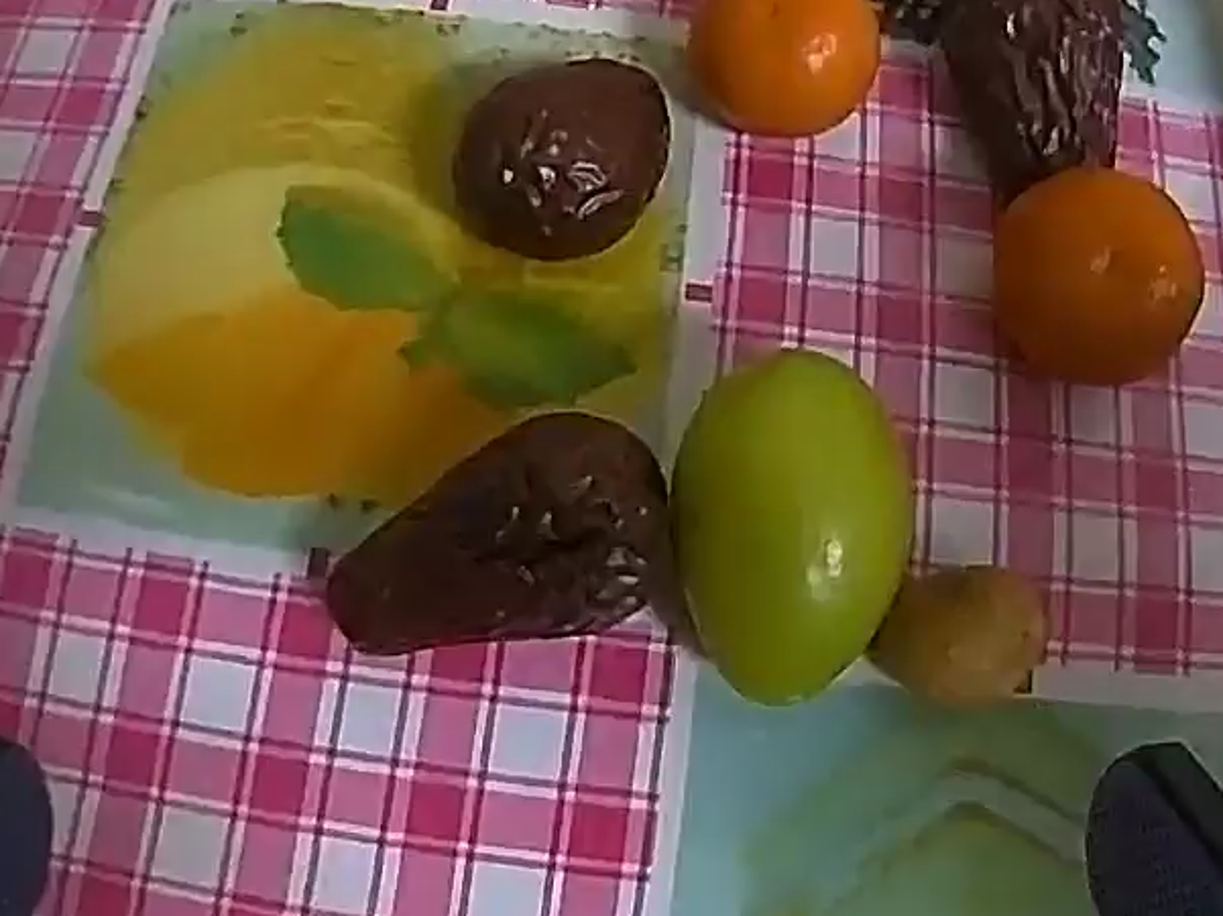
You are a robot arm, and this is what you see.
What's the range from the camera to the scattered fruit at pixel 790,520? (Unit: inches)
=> It's 6.9 in away.
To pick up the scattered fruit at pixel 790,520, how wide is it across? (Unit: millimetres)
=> About 36 mm, judging by the image.
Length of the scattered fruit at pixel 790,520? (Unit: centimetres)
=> Estimated 5.3 cm.
